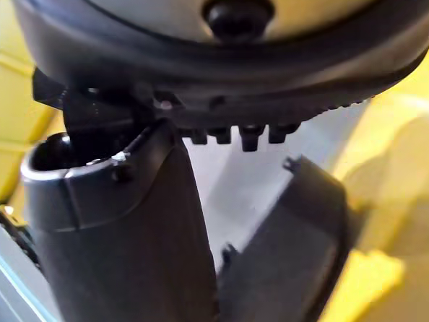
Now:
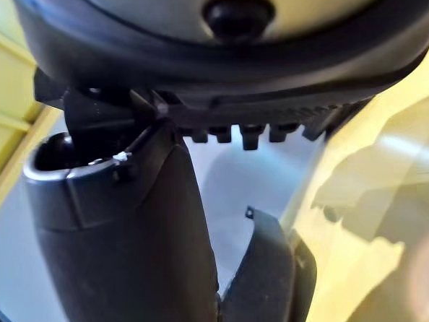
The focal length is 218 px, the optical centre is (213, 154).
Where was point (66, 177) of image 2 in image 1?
on the gripper
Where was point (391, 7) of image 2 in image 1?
on the gripper
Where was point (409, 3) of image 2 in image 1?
on the gripper
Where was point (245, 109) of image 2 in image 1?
on the gripper
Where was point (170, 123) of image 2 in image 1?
on the gripper
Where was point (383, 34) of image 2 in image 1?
on the gripper
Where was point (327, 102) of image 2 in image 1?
on the gripper
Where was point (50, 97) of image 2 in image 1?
on the gripper
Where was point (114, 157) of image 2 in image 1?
on the gripper
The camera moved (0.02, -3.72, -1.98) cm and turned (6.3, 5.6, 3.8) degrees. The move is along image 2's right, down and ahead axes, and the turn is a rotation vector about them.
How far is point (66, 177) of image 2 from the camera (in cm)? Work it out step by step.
Same point in image 1: it moves with the camera, so can't triangulate
Depth by eye ≈ 4.8 cm
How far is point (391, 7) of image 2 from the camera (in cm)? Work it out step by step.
Same point in image 1: it moves with the camera, so can't triangulate
Depth by eye ≈ 4.6 cm
